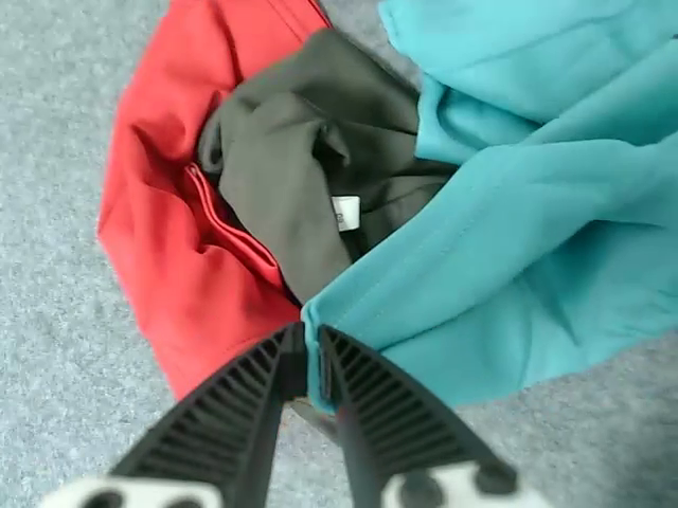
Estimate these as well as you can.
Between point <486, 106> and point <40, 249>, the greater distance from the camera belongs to point <40, 249>.
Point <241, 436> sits 9 centimeters from the camera.
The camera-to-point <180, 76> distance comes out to 28 centimeters.
